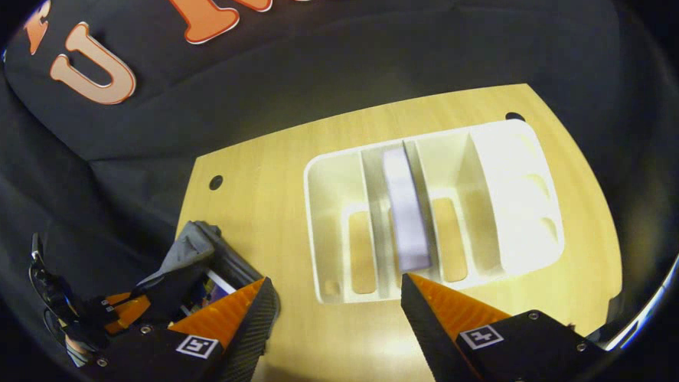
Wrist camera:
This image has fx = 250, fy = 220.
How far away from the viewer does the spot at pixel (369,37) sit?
39 centimeters.
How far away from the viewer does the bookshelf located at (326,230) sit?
39 centimeters.
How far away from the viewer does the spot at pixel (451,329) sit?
8 centimeters.
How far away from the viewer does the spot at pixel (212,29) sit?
31 centimeters.
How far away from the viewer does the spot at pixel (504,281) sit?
33 centimeters.
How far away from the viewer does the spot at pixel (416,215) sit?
22 centimeters.
